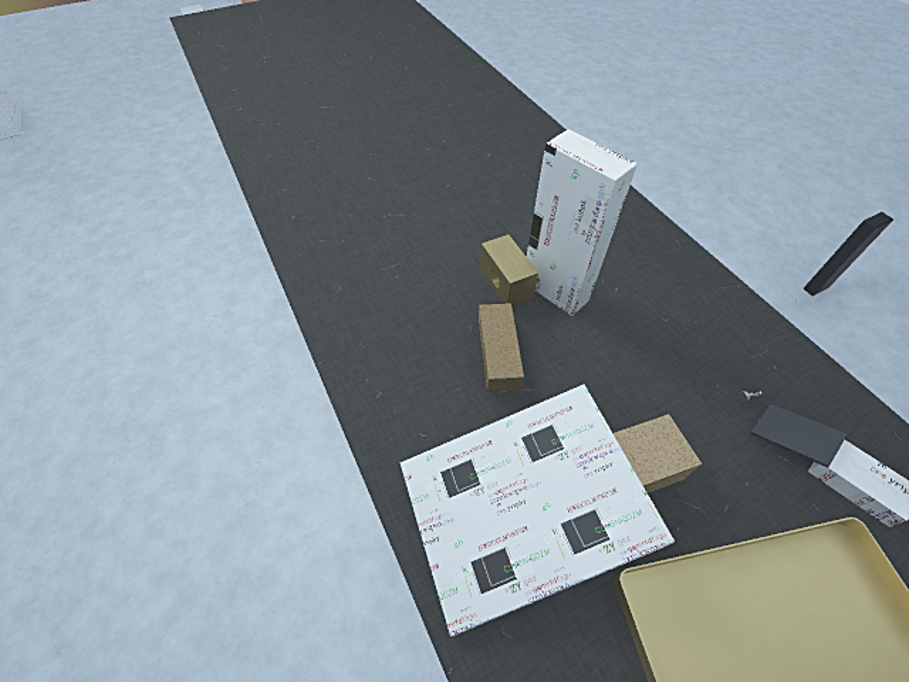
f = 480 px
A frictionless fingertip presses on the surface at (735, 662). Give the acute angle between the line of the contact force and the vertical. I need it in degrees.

0°.

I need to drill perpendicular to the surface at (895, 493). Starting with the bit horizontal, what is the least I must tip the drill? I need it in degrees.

90°.

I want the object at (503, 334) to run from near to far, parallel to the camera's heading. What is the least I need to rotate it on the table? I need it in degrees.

4°.

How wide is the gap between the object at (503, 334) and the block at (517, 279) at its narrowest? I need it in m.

0.015 metres.

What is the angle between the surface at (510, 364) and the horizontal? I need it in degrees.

0°.

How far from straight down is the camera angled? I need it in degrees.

35°.

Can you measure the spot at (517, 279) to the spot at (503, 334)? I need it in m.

0.079 metres.

